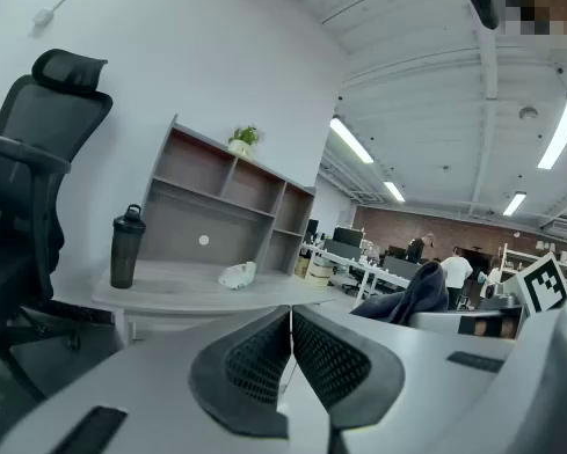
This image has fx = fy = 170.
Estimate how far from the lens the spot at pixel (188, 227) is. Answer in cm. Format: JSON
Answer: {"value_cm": 80.8}
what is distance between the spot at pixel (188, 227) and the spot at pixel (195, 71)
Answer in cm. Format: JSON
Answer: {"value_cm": 88.3}
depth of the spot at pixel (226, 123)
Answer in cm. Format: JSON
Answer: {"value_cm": 90.1}
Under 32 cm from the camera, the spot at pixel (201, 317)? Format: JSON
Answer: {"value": false}
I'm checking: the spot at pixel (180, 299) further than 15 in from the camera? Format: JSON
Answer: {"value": true}
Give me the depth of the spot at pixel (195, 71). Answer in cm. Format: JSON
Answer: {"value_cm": 72.4}
